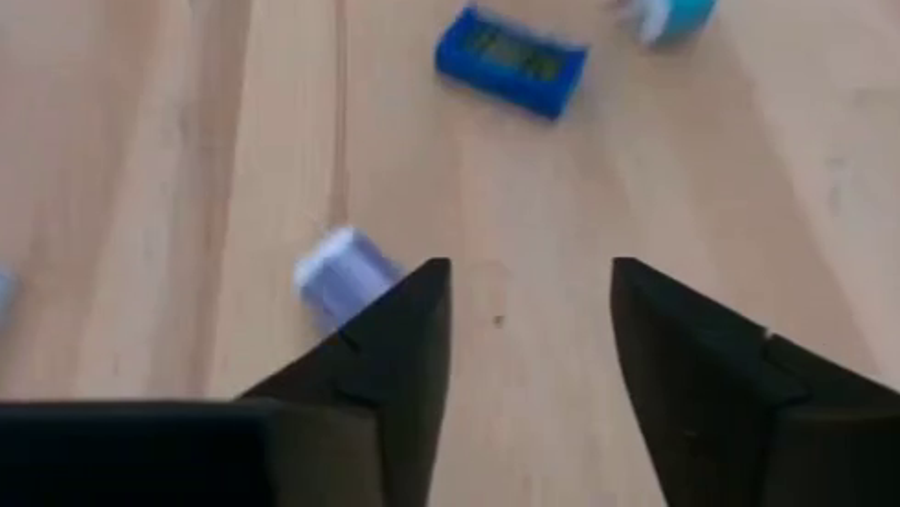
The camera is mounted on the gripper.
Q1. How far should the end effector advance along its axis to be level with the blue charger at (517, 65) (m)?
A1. 0.171 m along the approach axis.

